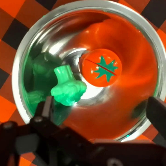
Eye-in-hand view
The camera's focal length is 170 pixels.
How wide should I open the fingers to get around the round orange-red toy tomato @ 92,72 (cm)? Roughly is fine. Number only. 6
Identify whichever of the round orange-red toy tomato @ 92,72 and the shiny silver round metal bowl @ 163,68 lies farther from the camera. round orange-red toy tomato
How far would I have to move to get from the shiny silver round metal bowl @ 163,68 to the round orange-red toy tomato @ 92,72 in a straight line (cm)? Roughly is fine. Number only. 9
